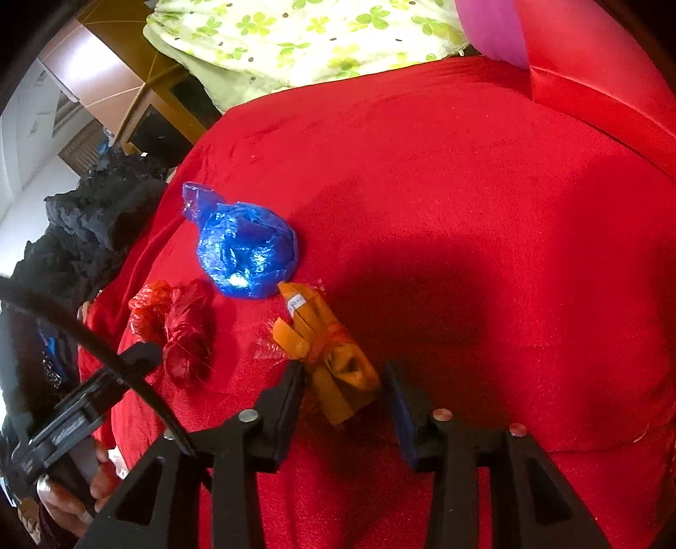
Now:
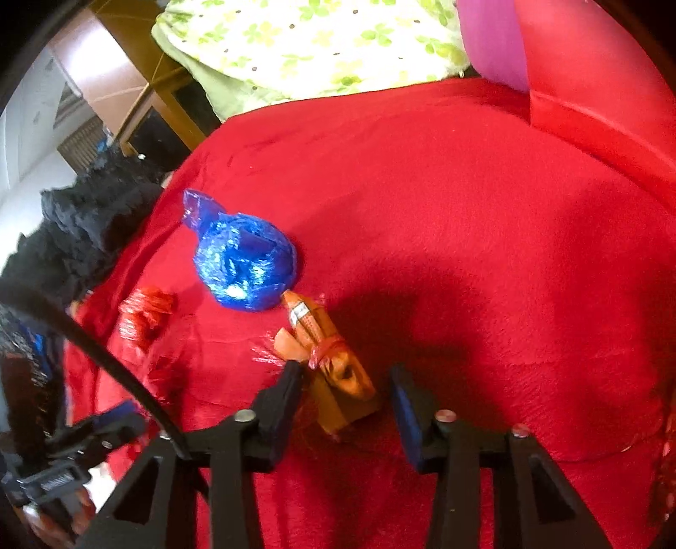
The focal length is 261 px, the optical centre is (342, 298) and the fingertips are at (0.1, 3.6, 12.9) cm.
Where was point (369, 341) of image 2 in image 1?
[371, 329]
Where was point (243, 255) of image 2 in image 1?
[242, 243]
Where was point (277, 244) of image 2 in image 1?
[277, 230]
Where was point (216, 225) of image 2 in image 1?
[216, 216]
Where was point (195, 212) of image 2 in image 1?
[194, 204]
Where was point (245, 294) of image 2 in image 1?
[247, 282]
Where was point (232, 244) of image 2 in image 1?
[230, 233]
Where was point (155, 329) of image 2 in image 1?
[163, 322]
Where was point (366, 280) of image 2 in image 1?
[367, 264]
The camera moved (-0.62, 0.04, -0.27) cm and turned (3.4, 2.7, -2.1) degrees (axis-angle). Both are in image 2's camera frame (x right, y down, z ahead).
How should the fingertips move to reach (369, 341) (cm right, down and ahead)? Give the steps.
Match in image 1: (371, 329)
Lens distortion: small
Without the rotation = (371, 329) rotated by (-3.4, -2.7, 2.1) degrees = (357, 346)
Disparity in x = 357 - 369 = -12 px
Pixels from centre = 357 - 342 = 15 px
Depth = (focal length * move right - pixels from centre * move ahead) / disparity = (261 * (-0.62) - 15 * (-0.27)) / (-12) = (-161.82 - (-4.05)) / (-12) = -157.77 / (-12) = 13.1 cm
Right of the camera = (x - centre x) * depth / focal length = (369 - 342) * 13.1 / 261 = 1.4 cm
Down from the camera = (y - centre y) * depth / focal length = (341 - 298) * 13.1 / 261 = 2.2 cm
From the fingertips = (right, down, depth) - fingertips = (1.4, 2.2, 13.1) - (0.1, 3.6, 12.9) = (1.3, -1.4, 0.2) cm
Between the fingers? maybe
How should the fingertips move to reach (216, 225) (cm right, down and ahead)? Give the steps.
Match in image 1: (216, 216)
Lens distortion: too large to triangulate
Depth by eye ~ 15.3 cm
Right of the camera ~ -8.3 cm
Down from the camera ~ -4.8 cm
From the fingertips = (right, down, depth) - fingertips = (-8.3, -4.8, 15.3) - (0.1, 3.6, 12.9) = (-8.4, -8.4, 2.4) cm
Between the fingers? no
